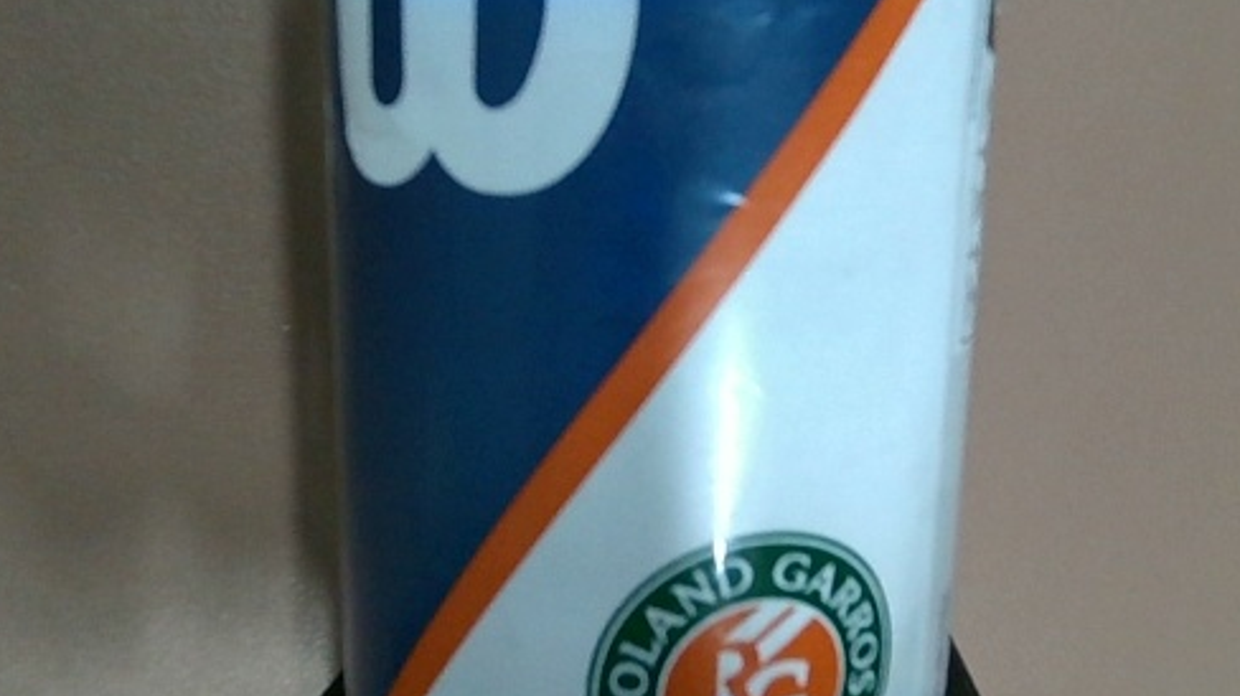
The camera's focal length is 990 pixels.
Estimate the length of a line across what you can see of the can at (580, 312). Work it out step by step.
Real size ≈ 6.3 cm
Edge pixels: (339, 312), (971, 312)
Apparent size = 971 − 339 = 632 px
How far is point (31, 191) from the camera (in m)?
0.139
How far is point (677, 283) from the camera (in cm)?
8.5
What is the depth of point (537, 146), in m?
0.084
